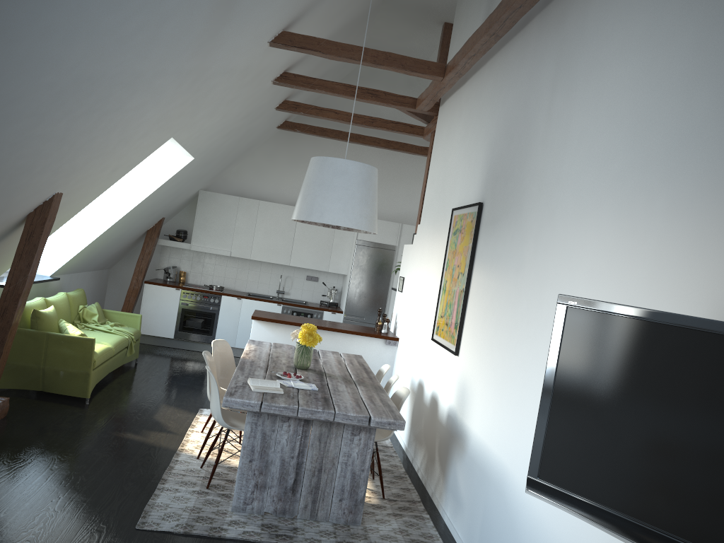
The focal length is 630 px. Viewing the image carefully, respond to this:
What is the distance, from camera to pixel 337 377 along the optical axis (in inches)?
195

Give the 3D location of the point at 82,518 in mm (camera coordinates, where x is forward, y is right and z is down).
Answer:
(3608, -1609, 1422)

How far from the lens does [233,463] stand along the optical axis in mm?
4871

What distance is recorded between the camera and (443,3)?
281 inches

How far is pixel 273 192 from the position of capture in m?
9.95

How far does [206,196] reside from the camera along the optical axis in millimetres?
9384

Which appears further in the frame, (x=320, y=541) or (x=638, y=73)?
(x=320, y=541)

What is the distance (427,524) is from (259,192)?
21.9 feet

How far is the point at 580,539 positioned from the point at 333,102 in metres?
8.40

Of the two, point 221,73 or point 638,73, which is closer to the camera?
point 638,73

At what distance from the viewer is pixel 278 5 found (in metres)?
4.93

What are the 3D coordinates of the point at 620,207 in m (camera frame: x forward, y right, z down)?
(2.75, 1.13, -0.28)

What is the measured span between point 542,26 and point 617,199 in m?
1.84

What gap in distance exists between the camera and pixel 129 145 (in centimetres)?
527

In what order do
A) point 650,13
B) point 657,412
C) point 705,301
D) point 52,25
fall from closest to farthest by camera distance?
point 657,412 < point 705,301 < point 650,13 < point 52,25

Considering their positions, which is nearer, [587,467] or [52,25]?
[587,467]

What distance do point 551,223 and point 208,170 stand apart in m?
6.13

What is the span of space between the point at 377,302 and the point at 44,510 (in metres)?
6.22

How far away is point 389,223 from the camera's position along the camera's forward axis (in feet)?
30.9

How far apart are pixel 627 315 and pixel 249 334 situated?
789 centimetres

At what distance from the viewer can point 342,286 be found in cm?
1013

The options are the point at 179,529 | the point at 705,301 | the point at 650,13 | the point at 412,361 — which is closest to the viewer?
the point at 705,301

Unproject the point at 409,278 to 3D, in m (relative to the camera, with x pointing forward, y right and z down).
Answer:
(7.15, 0.54, 0.08)
